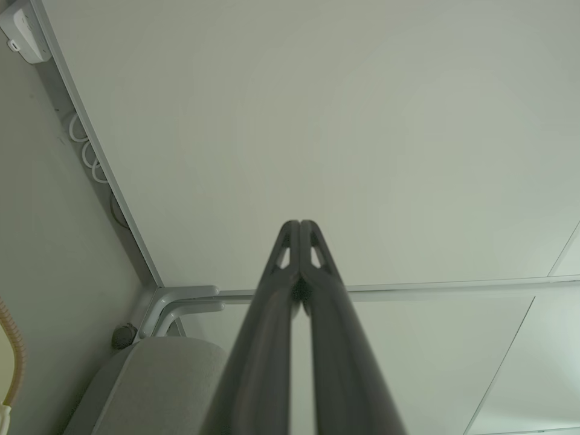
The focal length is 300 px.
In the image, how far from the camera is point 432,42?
1.672 ft

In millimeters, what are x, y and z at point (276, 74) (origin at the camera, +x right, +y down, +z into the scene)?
(-26, -273, 556)

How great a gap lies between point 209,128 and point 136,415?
573 mm

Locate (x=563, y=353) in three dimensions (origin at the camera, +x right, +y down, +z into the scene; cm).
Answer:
(102.0, 51.3, 102.0)

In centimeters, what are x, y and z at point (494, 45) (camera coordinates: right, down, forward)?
(37.9, -32.0, 50.5)

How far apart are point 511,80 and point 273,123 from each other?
0.481 meters

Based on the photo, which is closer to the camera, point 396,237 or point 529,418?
point 396,237

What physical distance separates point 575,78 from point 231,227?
82.2 centimetres

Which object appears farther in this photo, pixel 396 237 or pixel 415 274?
pixel 415 274

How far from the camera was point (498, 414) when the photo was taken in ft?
4.328

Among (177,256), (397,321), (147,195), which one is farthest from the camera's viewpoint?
(397,321)

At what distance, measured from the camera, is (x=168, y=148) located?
2.147 feet

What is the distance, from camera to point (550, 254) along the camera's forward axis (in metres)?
0.791

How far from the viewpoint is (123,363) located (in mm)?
663

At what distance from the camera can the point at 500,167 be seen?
646mm

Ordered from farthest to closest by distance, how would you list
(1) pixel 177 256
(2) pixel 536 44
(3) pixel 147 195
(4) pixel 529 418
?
1. (4) pixel 529 418
2. (1) pixel 177 256
3. (3) pixel 147 195
4. (2) pixel 536 44

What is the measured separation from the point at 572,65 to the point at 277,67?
576 millimetres

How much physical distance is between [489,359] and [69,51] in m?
1.565

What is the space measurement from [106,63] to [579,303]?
142.2cm

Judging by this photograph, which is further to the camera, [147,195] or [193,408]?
[147,195]

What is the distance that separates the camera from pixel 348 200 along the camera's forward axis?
716 millimetres

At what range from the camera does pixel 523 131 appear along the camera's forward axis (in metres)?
0.594

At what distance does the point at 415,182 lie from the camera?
0.678 m
